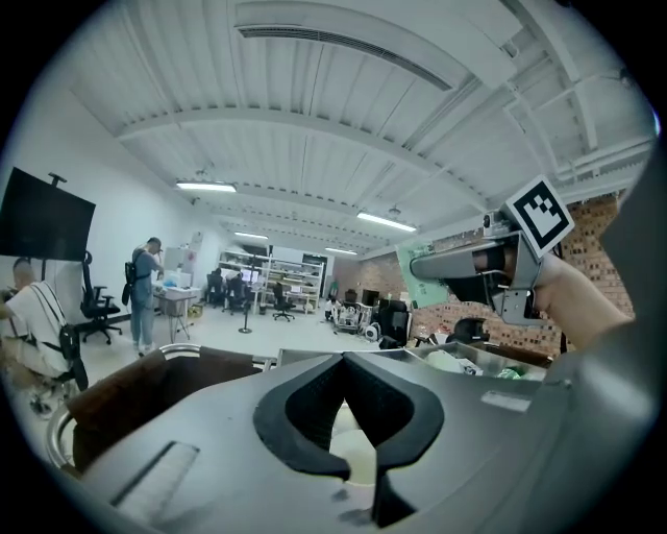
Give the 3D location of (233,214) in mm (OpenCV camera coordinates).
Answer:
(-2689, -1407, 3595)

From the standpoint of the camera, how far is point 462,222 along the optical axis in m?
2.282

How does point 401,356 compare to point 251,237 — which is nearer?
point 401,356

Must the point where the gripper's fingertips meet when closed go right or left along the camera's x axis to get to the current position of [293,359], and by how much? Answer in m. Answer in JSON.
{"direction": "left", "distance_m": 0.126}

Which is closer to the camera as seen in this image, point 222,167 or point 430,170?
point 430,170

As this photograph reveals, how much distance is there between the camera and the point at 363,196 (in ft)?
8.371

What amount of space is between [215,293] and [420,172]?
525.2 centimetres

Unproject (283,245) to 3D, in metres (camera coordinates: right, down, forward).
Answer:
(-1.440, -0.610, 4.181)

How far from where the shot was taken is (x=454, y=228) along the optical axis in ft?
7.970

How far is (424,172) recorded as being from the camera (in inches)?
60.32

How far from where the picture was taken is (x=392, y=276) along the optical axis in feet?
12.203

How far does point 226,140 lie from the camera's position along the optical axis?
143.9 centimetres

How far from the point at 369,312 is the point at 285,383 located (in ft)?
12.744

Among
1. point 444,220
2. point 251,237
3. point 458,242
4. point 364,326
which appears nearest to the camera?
point 458,242

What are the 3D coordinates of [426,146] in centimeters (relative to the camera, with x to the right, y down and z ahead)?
(97.9, -131.5, 131.3)

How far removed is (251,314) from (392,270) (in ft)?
12.835

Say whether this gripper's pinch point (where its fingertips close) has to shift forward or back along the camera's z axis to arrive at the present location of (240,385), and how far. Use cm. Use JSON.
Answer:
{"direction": "back", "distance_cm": 5.7}

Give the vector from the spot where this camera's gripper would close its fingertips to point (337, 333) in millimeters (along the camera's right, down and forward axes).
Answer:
(12, 1535, 3532)

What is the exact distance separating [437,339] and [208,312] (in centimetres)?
489.3

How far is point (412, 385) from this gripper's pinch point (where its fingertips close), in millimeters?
61

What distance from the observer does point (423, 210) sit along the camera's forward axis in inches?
101.15

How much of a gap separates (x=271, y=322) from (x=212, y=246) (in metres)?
2.789

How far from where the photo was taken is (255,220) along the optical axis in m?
3.762

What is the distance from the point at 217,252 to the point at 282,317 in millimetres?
2784

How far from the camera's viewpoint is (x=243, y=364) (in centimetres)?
32.8

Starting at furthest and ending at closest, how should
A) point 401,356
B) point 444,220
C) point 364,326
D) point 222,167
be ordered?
point 364,326, point 444,220, point 222,167, point 401,356

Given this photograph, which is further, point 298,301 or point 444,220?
point 298,301
